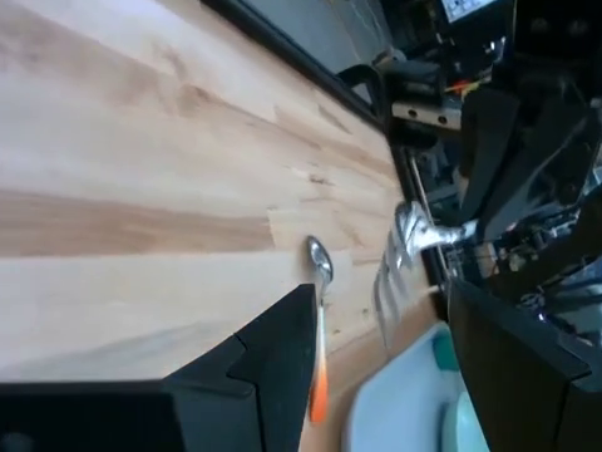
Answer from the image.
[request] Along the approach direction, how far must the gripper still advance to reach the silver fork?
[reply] 0.042 metres
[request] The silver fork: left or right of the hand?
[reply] right
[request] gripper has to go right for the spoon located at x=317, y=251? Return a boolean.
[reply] false
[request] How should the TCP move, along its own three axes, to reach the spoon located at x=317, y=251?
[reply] left: 0.038 metres, down: 0.100 metres, forward: 0.269 metres
